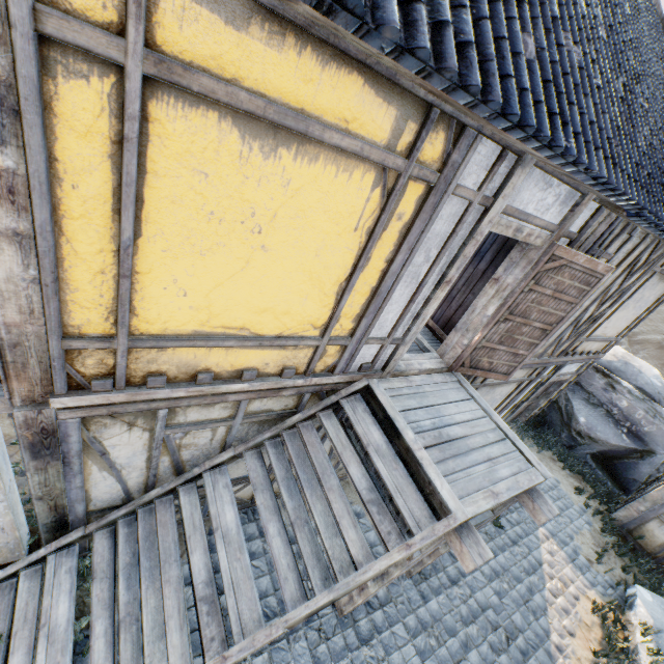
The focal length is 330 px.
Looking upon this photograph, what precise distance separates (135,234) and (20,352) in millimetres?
1157

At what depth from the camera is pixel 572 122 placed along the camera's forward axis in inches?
94.3

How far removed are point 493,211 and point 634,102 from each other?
2187 mm

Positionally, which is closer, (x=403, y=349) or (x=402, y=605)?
(x=403, y=349)

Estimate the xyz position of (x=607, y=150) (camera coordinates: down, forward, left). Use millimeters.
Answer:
(-1473, 2701, -2241)

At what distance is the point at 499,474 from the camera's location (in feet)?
12.4

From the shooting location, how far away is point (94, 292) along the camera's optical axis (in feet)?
7.11

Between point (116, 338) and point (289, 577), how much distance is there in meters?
2.61

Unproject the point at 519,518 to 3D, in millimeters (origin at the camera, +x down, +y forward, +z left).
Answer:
(4168, 7430, -4191)

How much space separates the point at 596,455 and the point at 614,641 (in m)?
5.22

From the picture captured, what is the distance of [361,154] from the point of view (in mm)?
2281

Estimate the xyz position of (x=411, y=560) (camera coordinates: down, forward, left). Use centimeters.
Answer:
(247, 358, -86)

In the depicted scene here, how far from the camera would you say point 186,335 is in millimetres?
2707

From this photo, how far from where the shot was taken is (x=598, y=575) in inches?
277

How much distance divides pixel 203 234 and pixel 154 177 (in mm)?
433

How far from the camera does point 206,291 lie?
252 cm

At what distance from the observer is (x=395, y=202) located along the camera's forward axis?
2713 mm

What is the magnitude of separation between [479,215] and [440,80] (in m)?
1.87

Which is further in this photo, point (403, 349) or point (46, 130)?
point (403, 349)

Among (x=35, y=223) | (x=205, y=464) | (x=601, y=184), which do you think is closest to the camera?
(x=35, y=223)

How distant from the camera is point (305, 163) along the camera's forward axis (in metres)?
2.19

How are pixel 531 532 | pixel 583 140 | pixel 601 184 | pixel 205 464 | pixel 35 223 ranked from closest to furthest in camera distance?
pixel 35 223 < pixel 583 140 < pixel 601 184 < pixel 205 464 < pixel 531 532

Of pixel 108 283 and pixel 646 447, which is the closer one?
pixel 108 283
